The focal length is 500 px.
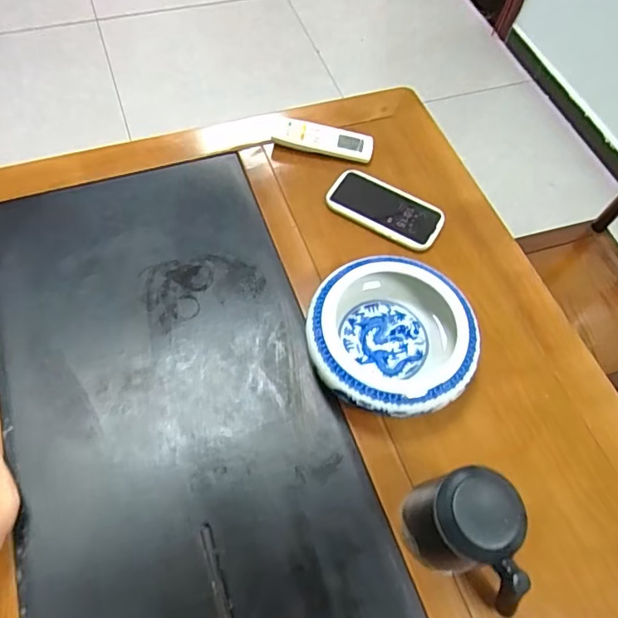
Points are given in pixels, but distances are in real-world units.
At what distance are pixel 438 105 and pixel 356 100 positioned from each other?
3.426ft

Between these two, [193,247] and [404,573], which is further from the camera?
[193,247]

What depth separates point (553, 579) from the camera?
0.511 meters

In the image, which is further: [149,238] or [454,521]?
[149,238]

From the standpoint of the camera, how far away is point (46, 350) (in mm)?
619

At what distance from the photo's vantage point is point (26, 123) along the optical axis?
173.0 centimetres

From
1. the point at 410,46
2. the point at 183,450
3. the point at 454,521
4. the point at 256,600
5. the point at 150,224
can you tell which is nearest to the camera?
the point at 454,521

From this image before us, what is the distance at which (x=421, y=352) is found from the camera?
2.022 ft

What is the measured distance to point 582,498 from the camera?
0.552 m

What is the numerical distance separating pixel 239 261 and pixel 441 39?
1.591 metres

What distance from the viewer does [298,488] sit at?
565mm

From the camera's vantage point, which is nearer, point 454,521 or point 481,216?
point 454,521

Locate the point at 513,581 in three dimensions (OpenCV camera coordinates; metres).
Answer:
(0.179, 0.239, 0.441)

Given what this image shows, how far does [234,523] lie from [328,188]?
46.0 cm

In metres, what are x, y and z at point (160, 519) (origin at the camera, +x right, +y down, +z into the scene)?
(-0.159, 0.226, 0.542)

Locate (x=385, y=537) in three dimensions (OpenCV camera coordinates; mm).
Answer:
(82, 243, 537)

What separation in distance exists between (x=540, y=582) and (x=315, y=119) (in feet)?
2.211

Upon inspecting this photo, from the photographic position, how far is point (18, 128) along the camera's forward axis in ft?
5.662

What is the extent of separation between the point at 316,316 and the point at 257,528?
0.242m

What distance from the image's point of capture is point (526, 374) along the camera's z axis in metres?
0.626

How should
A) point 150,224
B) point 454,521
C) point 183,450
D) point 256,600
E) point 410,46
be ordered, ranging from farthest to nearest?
point 410,46
point 150,224
point 183,450
point 256,600
point 454,521

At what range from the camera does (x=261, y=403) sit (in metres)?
0.605

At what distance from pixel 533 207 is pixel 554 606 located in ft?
4.950
